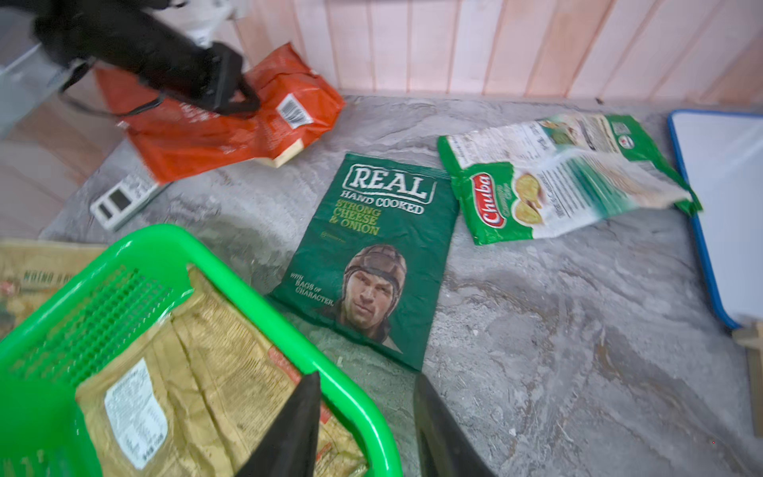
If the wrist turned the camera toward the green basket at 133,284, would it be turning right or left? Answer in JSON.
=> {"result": "left"}
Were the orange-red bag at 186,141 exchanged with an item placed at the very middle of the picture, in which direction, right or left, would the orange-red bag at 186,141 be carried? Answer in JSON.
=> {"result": "right"}
